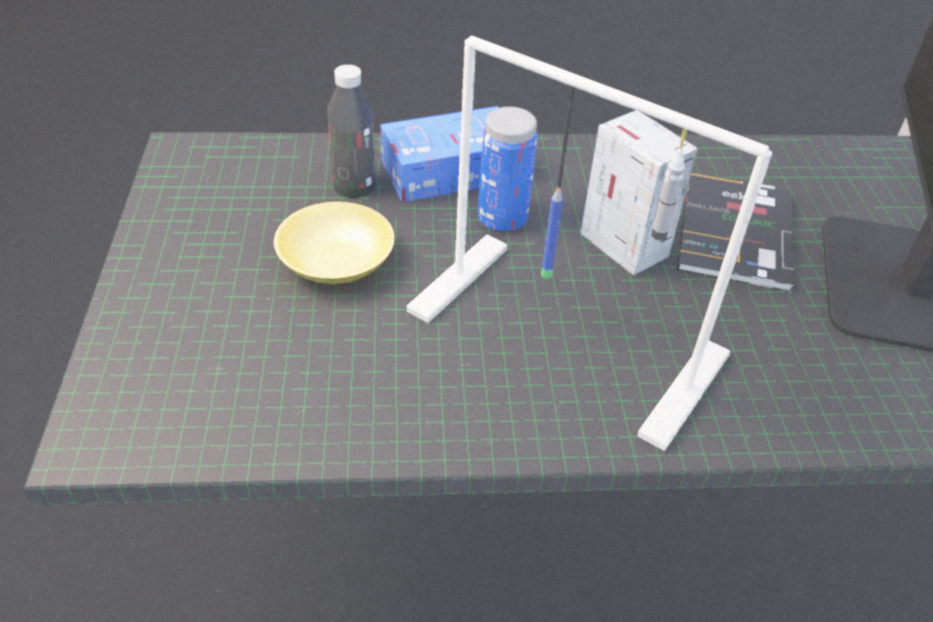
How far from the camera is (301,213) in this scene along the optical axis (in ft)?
3.475

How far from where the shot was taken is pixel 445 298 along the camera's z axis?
994 millimetres

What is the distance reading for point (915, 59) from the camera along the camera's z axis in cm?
115.2

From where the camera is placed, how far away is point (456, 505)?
5.400 feet

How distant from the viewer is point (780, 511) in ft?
5.471

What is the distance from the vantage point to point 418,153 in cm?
111.6

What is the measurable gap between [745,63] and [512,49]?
2.573ft

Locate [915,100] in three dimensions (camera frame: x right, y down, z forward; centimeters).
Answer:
(57.4, -26.9, 111.8)

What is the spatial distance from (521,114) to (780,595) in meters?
1.020

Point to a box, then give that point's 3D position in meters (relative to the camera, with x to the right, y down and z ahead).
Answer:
[632, 190], at (0.189, -0.138, 0.995)

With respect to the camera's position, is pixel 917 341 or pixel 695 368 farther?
pixel 917 341

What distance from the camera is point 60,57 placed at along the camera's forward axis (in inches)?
109.01

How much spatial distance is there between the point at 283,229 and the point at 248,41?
2087mm

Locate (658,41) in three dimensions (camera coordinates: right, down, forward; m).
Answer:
(0.664, -0.932, 3.023)

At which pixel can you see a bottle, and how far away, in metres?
[351,136], 1.074 metres

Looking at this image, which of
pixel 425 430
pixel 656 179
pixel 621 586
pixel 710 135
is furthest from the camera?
pixel 621 586

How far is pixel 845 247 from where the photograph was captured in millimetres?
1095

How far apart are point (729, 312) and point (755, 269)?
7.8cm

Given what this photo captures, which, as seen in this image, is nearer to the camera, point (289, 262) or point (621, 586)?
point (289, 262)
